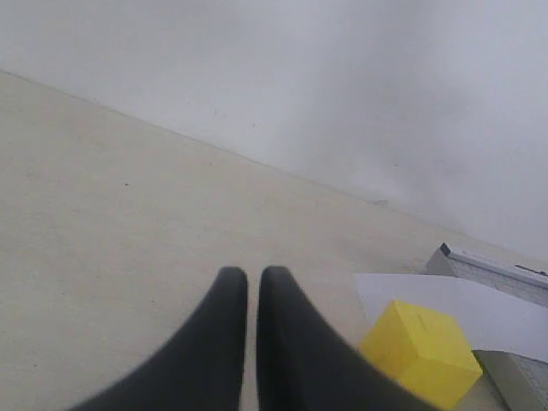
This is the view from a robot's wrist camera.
Operator: Quick one: depth of the surface at (373, 8), in cm? Reply in plain English.
Robot: About 62.5cm from the camera.
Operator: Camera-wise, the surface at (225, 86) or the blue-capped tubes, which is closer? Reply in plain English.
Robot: No blue-capped tubes in view, so I can't say.
